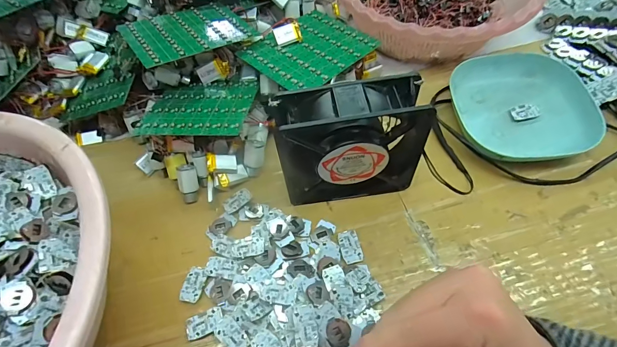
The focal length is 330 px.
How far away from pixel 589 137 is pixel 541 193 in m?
0.071

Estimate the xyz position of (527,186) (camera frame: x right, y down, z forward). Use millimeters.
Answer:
(214, 13, 329)

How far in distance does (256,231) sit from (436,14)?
38.2 centimetres

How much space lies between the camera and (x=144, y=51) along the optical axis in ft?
1.099

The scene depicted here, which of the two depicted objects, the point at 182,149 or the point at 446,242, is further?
the point at 182,149

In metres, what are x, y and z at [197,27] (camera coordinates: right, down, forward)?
(-0.128, -0.168, 0.373)

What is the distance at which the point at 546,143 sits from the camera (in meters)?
0.338

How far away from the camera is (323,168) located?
0.920 feet

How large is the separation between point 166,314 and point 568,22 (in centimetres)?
58.3

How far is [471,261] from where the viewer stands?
0.962 ft

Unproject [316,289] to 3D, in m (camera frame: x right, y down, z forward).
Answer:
(0.006, 0.094, 0.271)

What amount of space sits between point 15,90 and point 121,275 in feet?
0.871

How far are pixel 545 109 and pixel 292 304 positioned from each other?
340mm

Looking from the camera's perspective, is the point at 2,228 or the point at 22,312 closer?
the point at 22,312

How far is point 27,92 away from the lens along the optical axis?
38.3cm

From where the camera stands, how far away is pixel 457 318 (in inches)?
6.79

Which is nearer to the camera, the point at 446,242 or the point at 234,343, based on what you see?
the point at 234,343

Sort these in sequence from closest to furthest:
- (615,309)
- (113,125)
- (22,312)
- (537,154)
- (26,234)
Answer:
(22,312) < (26,234) < (615,309) < (537,154) < (113,125)

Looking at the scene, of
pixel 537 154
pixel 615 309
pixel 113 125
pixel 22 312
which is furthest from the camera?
pixel 113 125

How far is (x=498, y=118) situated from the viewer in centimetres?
37.0

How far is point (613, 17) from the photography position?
1.344 ft

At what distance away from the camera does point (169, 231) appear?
1.078 ft

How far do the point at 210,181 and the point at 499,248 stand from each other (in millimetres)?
277
